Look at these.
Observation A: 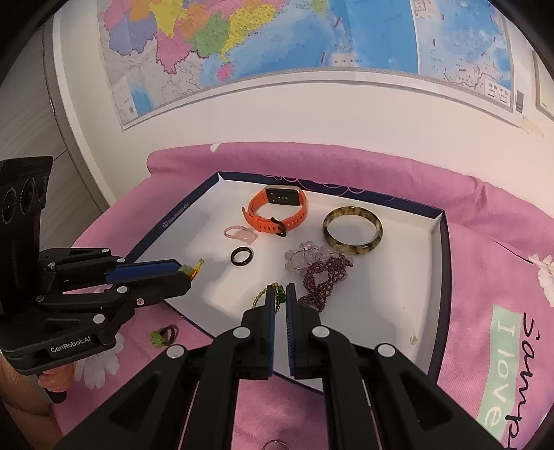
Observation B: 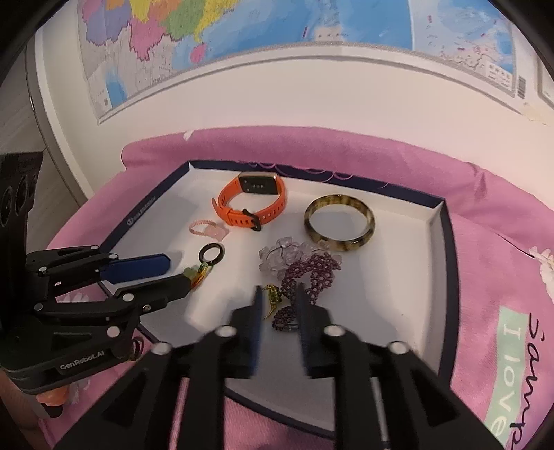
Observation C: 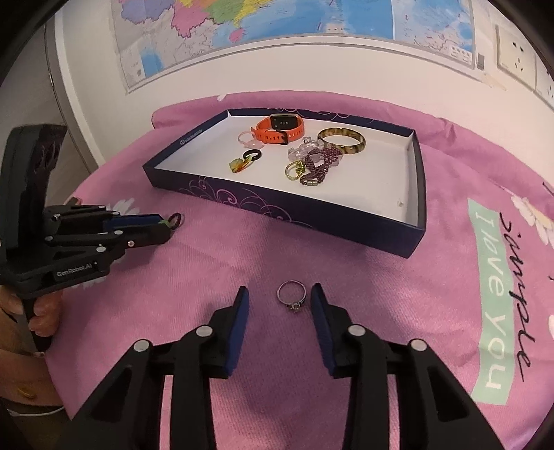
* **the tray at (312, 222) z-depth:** 154 mm
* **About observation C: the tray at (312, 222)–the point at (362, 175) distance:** 91 mm
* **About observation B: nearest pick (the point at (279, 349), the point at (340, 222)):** the point at (279, 349)
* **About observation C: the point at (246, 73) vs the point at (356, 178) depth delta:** 126 mm
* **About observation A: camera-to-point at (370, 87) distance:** 189 mm
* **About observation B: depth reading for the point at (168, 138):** 334 mm
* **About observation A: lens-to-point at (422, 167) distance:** 211 mm
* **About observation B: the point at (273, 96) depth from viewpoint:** 229 mm
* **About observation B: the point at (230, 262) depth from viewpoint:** 169 mm
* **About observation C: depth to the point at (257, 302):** 129 mm
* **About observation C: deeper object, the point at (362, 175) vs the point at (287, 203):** the point at (362, 175)
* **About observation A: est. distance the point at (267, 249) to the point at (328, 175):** 145 mm
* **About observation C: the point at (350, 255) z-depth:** 142 mm
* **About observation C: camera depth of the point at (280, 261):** 146 mm
